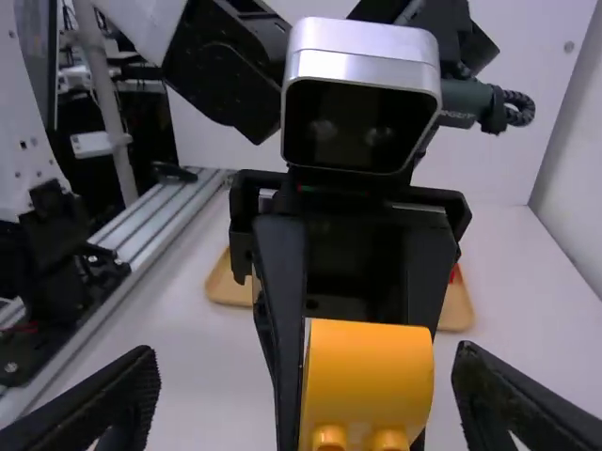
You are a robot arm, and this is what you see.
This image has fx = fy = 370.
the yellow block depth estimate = 9.0 cm
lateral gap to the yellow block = 1.6 cm to the right
